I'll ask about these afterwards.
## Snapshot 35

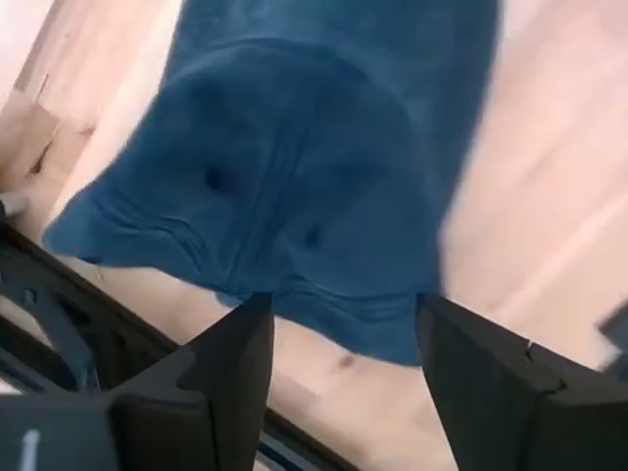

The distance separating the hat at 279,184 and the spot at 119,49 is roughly 0.112m.
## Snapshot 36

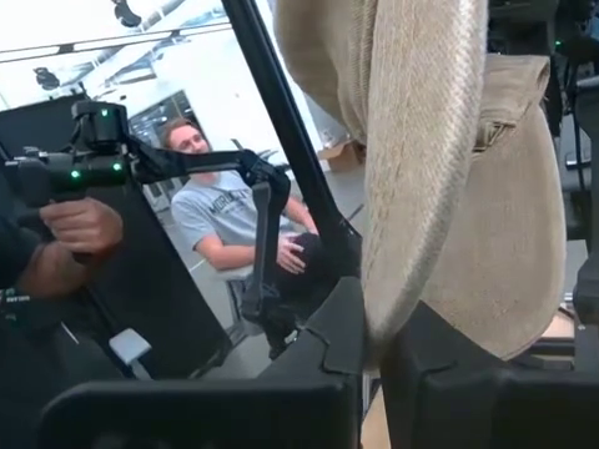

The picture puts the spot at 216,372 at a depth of 2.611m.
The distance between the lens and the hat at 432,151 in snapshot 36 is 0.071m.
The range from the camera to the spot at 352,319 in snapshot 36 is 0.078m.
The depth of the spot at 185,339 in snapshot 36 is 2.547m.
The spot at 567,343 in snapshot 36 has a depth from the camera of 0.580m.
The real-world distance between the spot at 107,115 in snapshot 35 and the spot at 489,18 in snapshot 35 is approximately 0.199m.
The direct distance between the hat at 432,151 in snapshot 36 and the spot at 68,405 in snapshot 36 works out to 0.063m.
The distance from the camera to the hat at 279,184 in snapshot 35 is 0.198m.
